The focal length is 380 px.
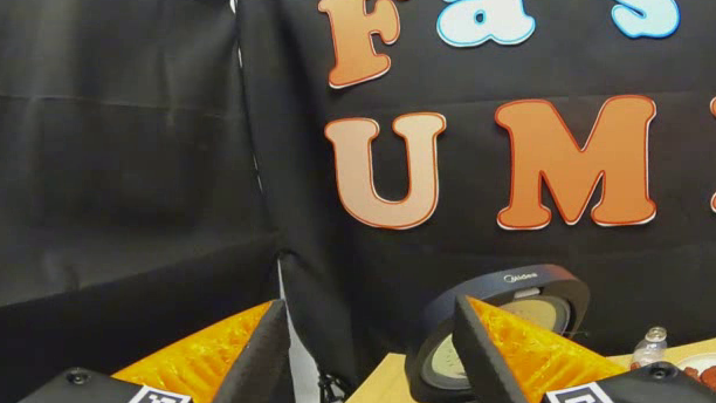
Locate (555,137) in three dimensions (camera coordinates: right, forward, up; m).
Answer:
(0.409, 0.688, 0.136)

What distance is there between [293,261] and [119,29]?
2.826 feet

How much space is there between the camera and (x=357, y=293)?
1.078 meters

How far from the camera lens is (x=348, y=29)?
88.1 cm

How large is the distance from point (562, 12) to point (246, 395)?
2.958 feet

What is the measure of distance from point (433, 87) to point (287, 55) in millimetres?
474

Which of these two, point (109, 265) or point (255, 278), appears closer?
point (109, 265)

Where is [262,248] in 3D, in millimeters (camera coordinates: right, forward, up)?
(-274, 1056, -161)

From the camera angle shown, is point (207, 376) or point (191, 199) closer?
point (207, 376)

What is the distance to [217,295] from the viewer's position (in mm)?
874

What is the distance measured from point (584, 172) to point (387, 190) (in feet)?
1.508

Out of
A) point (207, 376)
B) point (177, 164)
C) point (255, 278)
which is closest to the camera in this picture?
point (207, 376)

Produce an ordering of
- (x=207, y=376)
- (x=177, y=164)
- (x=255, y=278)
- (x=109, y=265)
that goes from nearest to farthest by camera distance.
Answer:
(x=207, y=376) → (x=109, y=265) → (x=177, y=164) → (x=255, y=278)

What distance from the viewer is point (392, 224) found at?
3.007ft

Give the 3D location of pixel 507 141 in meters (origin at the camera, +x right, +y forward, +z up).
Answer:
(0.320, 0.745, 0.138)

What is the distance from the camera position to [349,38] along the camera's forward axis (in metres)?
0.884

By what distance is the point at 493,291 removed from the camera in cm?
34.1

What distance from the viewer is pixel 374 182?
36.27 inches

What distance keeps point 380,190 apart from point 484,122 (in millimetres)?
313

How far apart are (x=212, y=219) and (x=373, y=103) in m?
0.525

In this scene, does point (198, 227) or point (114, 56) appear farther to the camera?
point (198, 227)

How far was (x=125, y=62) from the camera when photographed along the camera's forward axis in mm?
668

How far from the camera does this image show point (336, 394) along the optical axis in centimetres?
123.9
